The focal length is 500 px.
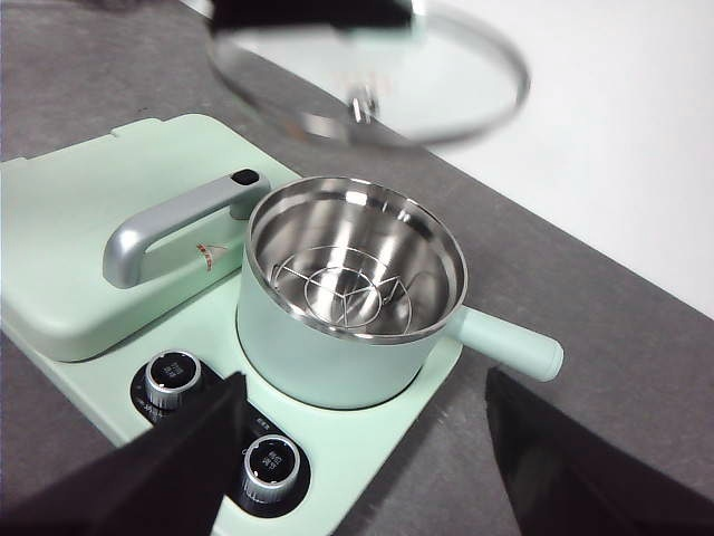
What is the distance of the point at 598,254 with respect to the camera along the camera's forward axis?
67.2 cm

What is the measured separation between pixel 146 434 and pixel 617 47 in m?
0.646

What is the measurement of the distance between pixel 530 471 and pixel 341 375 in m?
0.232

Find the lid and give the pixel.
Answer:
[368,78]

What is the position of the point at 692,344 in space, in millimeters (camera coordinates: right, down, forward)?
(382, 91, 591)

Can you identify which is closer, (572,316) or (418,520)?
(418,520)

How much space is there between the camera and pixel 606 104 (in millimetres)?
606

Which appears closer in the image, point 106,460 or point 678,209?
point 106,460

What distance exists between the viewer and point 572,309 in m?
0.578

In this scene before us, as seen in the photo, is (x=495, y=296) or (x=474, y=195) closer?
(x=495, y=296)

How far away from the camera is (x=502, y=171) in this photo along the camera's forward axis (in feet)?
2.331

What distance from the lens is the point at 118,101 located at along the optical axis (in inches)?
24.76

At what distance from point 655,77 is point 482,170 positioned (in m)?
0.235

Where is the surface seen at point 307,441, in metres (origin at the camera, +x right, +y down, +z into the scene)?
(-0.038, 0.114, 0.328)

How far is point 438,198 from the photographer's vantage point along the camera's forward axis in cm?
66.9

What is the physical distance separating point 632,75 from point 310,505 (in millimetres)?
566

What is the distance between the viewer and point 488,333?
0.355 metres

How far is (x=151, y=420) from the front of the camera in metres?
0.309

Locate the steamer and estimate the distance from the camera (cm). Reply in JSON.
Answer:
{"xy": [336, 347], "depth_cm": 30.1}
